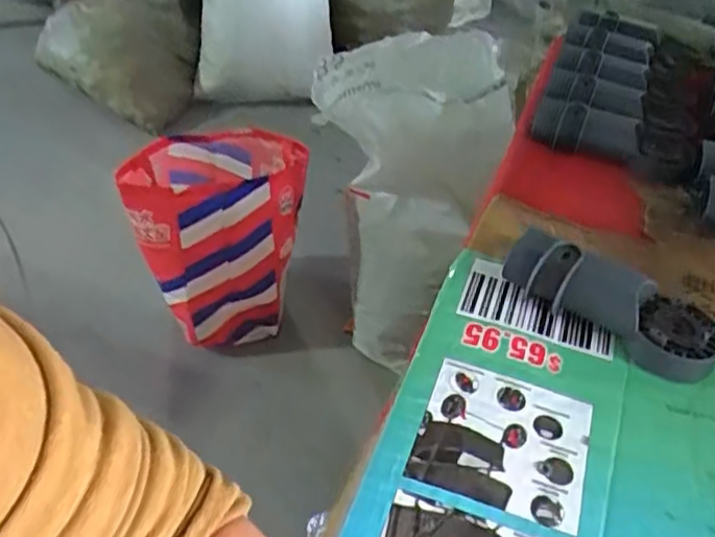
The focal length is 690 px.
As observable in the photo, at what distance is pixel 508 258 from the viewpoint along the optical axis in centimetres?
53.8

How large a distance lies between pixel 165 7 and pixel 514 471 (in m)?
1.83

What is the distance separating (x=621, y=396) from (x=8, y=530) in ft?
1.23

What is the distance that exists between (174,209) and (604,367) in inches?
36.97

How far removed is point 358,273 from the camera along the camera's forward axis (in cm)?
138.2

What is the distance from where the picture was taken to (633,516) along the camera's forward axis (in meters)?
0.40

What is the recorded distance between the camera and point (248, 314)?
1.34 m

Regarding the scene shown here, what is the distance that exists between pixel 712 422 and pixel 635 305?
97 mm

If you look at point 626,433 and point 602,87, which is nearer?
point 626,433

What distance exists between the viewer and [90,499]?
242 mm

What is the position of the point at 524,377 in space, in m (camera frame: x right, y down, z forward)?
(0.116, 0.076, 0.467)

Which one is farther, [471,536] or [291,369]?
[291,369]

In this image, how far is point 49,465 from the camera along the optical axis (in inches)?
9.21

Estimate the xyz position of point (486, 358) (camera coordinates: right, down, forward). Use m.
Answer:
(0.091, 0.064, 0.478)

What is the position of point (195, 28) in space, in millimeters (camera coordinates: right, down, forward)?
(-471, -701, 2041)

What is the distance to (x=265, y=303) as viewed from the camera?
1.35m

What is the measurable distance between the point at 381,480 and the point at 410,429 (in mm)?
41

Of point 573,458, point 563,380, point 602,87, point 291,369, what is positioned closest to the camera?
point 573,458

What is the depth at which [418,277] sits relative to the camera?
129.3 centimetres

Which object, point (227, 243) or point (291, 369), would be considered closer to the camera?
point (227, 243)

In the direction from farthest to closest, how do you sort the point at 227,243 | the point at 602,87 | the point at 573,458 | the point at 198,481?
the point at 227,243, the point at 602,87, the point at 573,458, the point at 198,481

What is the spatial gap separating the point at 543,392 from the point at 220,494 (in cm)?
25.2

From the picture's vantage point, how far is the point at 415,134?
44.24 inches
